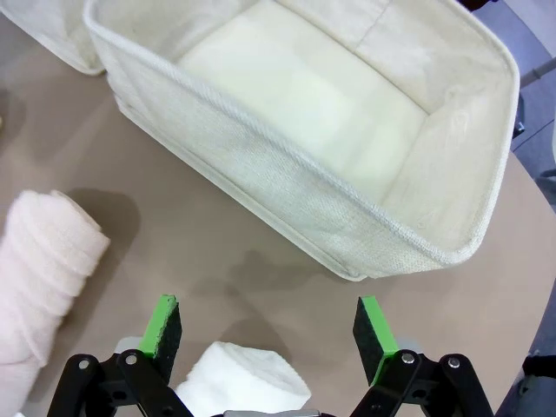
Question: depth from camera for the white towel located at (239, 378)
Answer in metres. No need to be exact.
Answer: Roughly 0.18 metres from the viewpoint.

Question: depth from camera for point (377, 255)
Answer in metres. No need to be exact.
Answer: Roughly 0.18 metres from the viewpoint.

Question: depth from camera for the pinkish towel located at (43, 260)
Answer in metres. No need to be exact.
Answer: Roughly 0.17 metres from the viewpoint.

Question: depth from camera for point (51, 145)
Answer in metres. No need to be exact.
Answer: Roughly 0.23 metres from the viewpoint.

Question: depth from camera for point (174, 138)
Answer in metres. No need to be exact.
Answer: Roughly 0.23 metres from the viewpoint.

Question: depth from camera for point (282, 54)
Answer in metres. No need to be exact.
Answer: Roughly 0.28 metres from the viewpoint.

